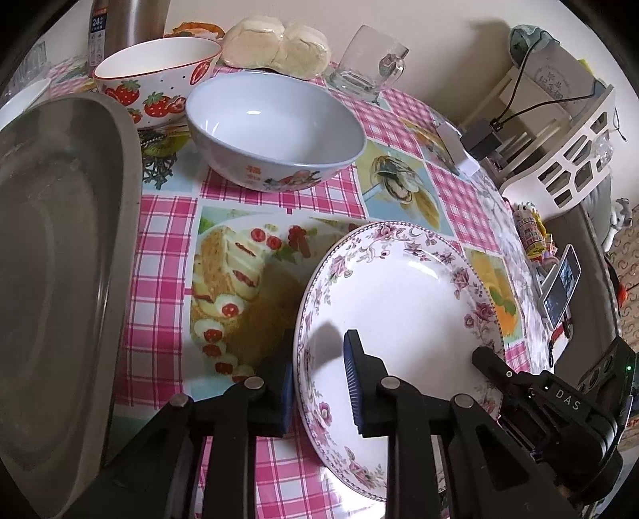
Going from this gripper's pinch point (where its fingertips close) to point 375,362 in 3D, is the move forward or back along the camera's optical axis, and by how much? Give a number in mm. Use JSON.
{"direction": "back", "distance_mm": 38}

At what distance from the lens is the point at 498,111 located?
44.0cm

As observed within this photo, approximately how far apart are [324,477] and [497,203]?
495 millimetres

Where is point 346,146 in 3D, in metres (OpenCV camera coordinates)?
(0.019, -0.083, 0.144)

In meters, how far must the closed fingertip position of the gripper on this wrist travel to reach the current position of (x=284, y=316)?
0.02

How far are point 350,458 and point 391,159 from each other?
0.27 meters

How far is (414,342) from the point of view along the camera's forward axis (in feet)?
0.50

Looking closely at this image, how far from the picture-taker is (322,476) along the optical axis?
0.10 m

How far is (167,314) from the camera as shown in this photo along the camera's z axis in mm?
106

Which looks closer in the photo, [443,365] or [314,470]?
[314,470]

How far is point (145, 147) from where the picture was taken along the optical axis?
0.440ft

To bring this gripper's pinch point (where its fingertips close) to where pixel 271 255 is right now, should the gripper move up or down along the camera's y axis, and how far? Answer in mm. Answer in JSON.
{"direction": "up", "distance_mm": 46}

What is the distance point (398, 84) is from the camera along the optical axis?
1.399 ft

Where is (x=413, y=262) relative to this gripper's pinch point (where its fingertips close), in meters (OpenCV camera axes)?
(0.069, -0.043, 0.038)

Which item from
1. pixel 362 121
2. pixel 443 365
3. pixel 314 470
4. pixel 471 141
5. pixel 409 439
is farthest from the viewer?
pixel 471 141

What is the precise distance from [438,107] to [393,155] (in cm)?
45.6

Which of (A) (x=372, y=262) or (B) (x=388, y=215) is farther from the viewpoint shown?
(B) (x=388, y=215)

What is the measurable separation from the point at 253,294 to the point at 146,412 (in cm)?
8.7

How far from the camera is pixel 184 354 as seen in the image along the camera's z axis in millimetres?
103

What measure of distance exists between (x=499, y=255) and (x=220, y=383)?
352 millimetres

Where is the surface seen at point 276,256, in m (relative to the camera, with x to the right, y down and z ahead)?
(-0.025, -0.011, 0.143)

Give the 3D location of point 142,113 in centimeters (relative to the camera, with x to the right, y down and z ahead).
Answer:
(-13.2, -12.0, 11.7)

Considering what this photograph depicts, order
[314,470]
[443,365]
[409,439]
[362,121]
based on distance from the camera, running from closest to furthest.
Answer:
[409,439] < [314,470] < [443,365] < [362,121]

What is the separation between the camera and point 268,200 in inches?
6.17

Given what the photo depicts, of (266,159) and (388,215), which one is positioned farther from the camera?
(388,215)

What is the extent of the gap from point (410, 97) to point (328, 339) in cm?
52.1

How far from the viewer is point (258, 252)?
0.14 meters
